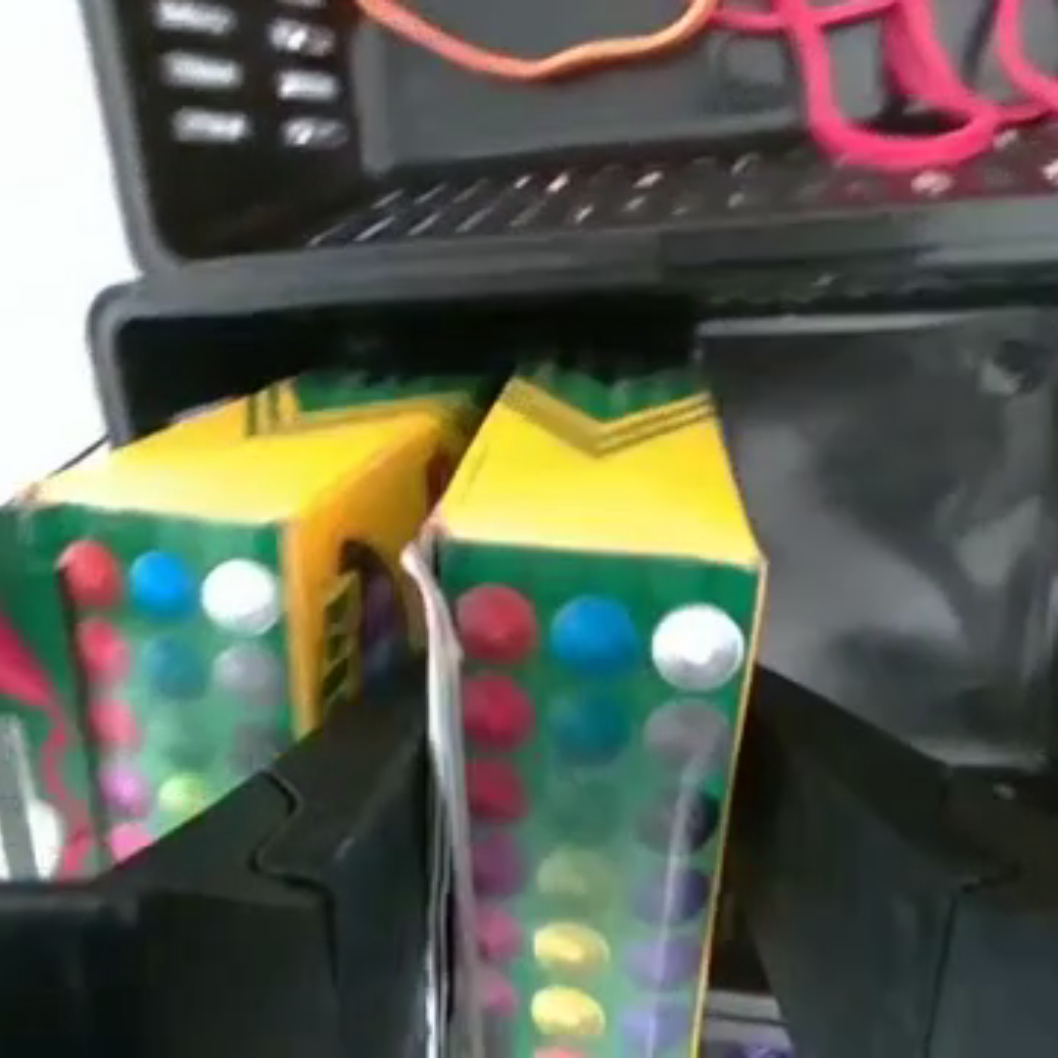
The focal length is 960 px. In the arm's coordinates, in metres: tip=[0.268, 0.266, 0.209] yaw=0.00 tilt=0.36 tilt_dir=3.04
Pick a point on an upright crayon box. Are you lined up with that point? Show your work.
Upright crayon box: pixel (592, 677)
Where the gripper would land: (583, 703)
Error right in the picture ≈ 0.007 m
Error up in the picture ≈ 0.015 m
Picture right, in the arm's axes = (cos(yaw), sin(yaw)) = (cos(0.00), sin(0.00)) = (1.000, 0.000)
Picture up, in the arm's axes = (-sin(yaw), cos(yaw)) = (0.000, 1.000)
Move = error right × picture right + error up × picture up = 0.007 × (1.000, 0.000) + 0.015 × (0.000, 1.000) = (0.007, 0.015) m
Target = tip + move = (0.268, 0.266) + (0.007, 0.015) = (0.275, 0.281) m
Distance to move = √(0.007² + 0.015²) = 0.017 m
Lined up (within 0.02 m)? 0.017 < 0.02, so yes
